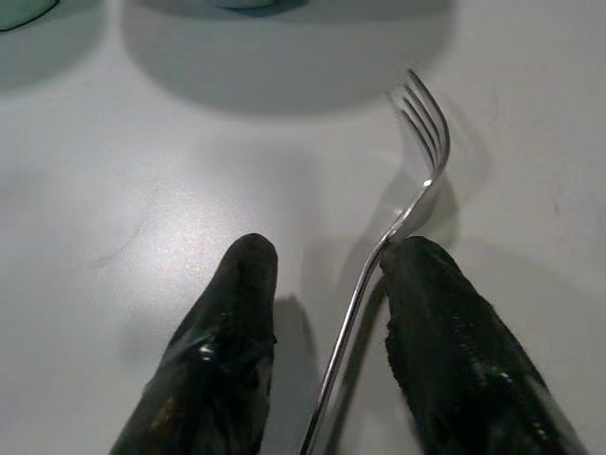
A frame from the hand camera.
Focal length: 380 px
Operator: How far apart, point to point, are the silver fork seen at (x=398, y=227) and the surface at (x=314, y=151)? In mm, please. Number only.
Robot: 42
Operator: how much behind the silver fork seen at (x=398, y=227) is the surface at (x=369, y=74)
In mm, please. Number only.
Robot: 31
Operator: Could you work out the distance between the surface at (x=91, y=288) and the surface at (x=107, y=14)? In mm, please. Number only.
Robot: 137
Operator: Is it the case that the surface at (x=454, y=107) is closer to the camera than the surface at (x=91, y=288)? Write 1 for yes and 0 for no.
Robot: 0
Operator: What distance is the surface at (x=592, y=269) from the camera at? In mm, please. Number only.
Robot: 115
